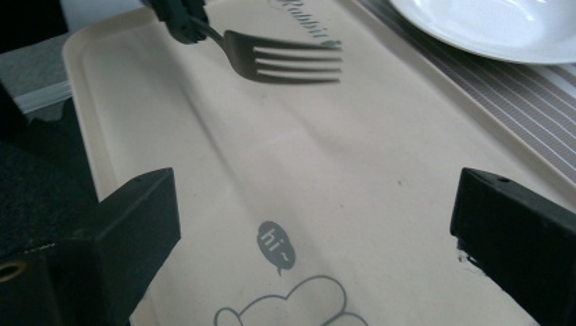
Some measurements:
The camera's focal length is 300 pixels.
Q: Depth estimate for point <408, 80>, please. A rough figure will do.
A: In camera coordinates, point <408, 80> has a depth of 25 cm.
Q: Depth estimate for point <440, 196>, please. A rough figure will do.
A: In camera coordinates, point <440, 196> has a depth of 20 cm.
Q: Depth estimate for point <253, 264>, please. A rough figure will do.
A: In camera coordinates, point <253, 264> has a depth of 17 cm.
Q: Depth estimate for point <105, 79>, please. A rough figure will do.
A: In camera coordinates, point <105, 79> has a depth of 25 cm.
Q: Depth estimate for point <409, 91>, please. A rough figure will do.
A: In camera coordinates, point <409, 91> has a depth of 24 cm.
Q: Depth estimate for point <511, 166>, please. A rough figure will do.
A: In camera coordinates, point <511, 166> has a depth of 21 cm.
